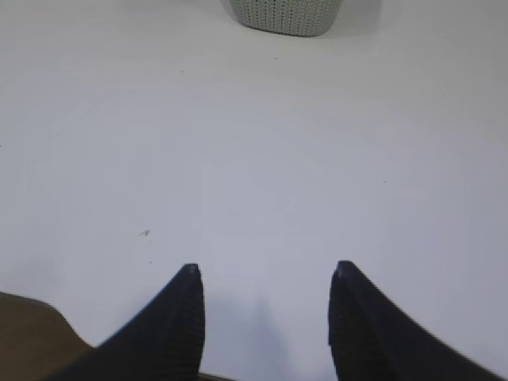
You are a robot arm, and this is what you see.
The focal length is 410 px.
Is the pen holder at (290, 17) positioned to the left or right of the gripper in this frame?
Right for the pen holder at (290, 17).

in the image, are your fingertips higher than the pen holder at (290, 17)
No.

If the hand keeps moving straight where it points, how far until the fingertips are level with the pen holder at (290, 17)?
423 millimetres.

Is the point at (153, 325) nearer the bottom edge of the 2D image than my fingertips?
Yes.

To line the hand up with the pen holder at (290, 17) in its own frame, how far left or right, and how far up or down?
Move 38 millimetres to the right and 51 millimetres up.

